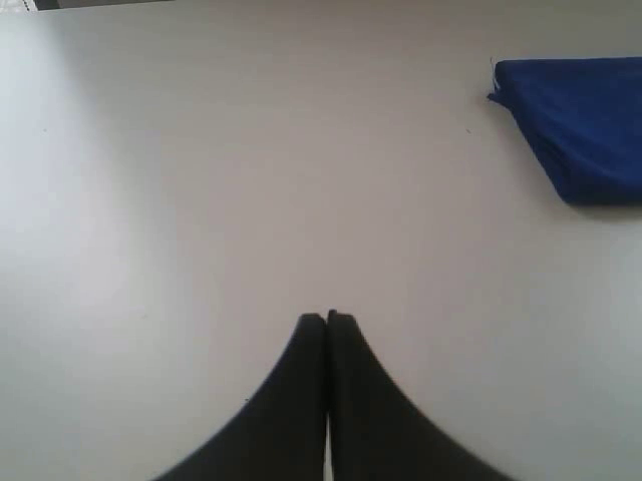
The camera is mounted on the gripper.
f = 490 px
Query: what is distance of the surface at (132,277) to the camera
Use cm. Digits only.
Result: 29.5
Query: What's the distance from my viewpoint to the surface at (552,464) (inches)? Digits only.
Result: 8.2
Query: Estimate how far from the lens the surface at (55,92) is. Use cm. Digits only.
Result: 47.2
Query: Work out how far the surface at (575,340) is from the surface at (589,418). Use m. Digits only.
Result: 0.042
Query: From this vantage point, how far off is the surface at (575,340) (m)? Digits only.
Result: 0.252
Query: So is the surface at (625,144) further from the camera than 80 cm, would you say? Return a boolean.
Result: False
